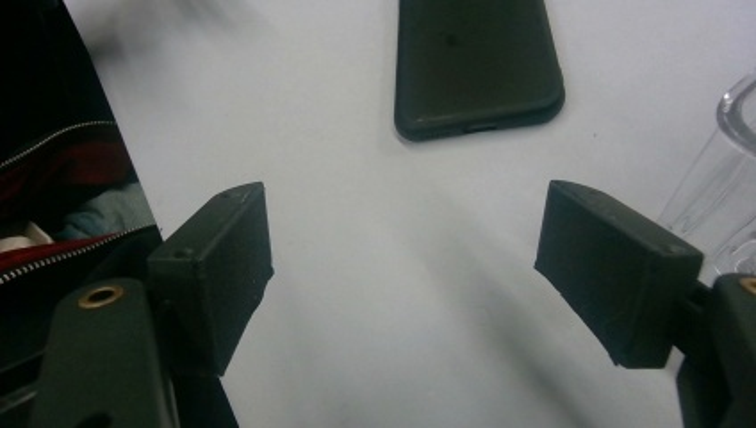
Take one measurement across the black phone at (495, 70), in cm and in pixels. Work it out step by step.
Real size ≈ 7.9 cm
Endpoints: (396, 70), (560, 70)
Size in pixels = 560 - 396 = 164 px
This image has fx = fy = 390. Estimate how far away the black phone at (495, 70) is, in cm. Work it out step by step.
Distance = focal length × real size / size in pixels = 390 × 7.9 / 164 = 18.8 cm
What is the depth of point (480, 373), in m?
0.135
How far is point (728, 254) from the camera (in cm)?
12.6
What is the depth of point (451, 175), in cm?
17.5
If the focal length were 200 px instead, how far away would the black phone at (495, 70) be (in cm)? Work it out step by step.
Distance = focal length × real size / size in pixels = 200 × 7.9 / 164 = 9.6 cm
